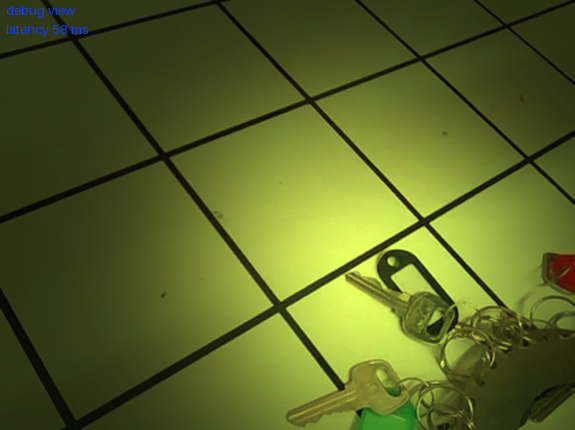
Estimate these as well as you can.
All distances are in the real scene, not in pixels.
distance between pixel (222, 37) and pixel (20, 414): 25 cm.
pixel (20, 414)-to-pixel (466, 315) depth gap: 8 cm.
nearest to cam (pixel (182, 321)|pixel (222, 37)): Pixel (182, 321).
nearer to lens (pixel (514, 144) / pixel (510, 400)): Pixel (510, 400).
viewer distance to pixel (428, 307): 27 cm.
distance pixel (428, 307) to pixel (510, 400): 5 cm.
